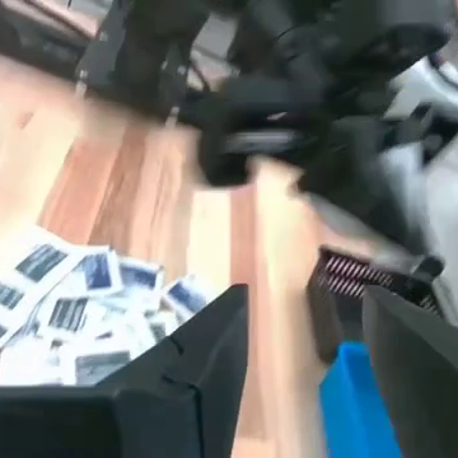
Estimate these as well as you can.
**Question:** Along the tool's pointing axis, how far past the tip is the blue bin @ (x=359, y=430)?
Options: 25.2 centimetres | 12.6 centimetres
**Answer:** 12.6 centimetres

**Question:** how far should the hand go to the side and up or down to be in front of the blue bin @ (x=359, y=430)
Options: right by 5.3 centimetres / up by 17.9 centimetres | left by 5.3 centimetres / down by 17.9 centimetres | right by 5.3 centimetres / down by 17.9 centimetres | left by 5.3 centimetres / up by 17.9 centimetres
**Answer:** right by 5.3 centimetres / down by 17.9 centimetres

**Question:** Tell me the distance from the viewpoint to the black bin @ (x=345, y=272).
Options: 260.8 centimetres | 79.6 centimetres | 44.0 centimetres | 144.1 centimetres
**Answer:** 44.0 centimetres

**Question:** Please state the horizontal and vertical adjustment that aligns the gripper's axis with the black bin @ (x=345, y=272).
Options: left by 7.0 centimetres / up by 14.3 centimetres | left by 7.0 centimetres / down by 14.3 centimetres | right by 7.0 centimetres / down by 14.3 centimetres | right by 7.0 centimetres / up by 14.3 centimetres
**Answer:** right by 7.0 centimetres / down by 14.3 centimetres

